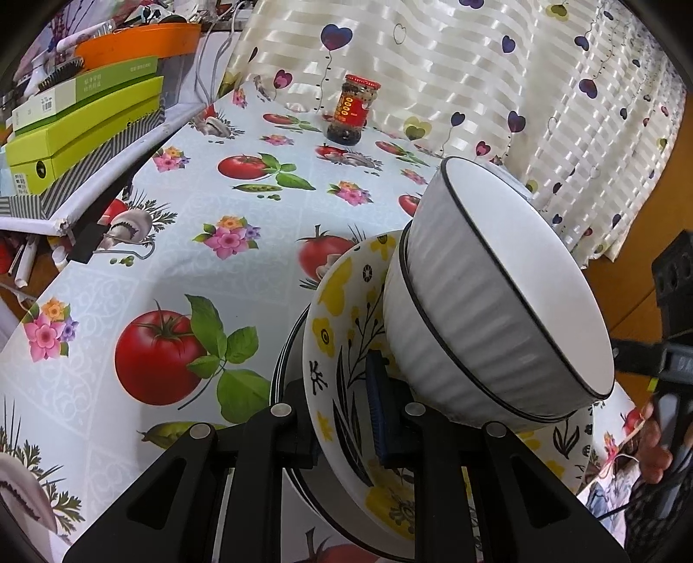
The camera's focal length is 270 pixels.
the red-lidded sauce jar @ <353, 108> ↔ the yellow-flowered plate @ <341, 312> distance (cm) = 42.6
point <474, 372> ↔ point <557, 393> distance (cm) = 2.7
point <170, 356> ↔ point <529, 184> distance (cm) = 92.5
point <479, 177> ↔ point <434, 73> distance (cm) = 56.3
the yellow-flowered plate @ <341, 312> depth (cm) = 11.0
